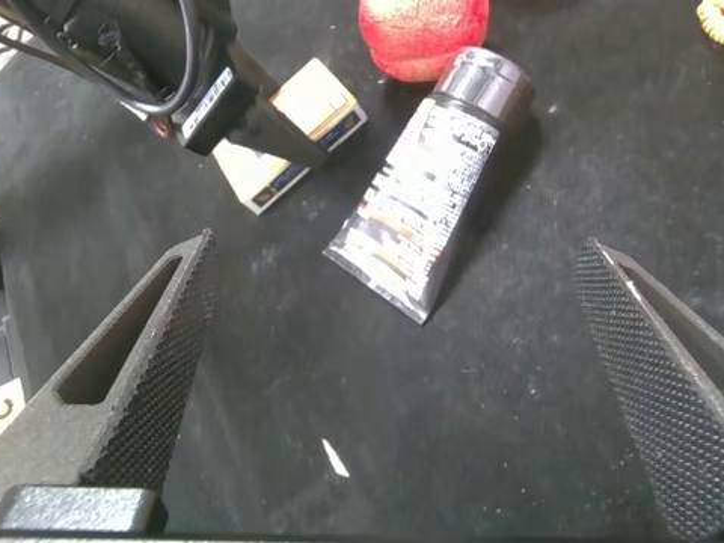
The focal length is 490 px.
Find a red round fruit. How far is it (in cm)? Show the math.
Position in the image: (426, 35)
Endpoints: (365, 41), (483, 41)
Size in pixels = 483 - 365 = 118 px
Physical size ≈ 6.5 cm
Depth = focal length · physical size / size in pixels = 490 · 6.5 / 118 = 27.0 cm
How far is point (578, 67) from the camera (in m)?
0.26
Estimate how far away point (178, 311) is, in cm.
9.8
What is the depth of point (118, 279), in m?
0.37
